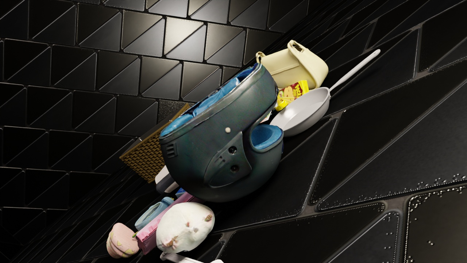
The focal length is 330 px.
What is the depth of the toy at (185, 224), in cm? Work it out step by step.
Edge pixels: (157, 227), (212, 227)
Actual span ≈ 12.8 cm
Span in pixels = 212 − 157 = 55 px
Depth = focal length × actual span / span in pixels = 330 × 12.8 / 55 = 76.8 cm
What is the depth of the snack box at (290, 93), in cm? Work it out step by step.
Edge pixels: (275, 105), (307, 84)
Actual span ≈ 12.9 cm
Span in pixels = √((307 − 275)² + (105 − 84)²) = 38 px
Depth = focal length × actual span / span in pixels = 330 × 12.9 / 38 = 112.0 cm
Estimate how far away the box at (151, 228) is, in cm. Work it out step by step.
Edge pixels: (138, 246), (193, 196)
Actual span ≈ 18.8 cm
Span in pixels = √((193 − 138)² + (246 − 196)²) = 74 px
Depth = focal length × actual span / span in pixels = 330 × 18.8 / 74 = 83.8 cm
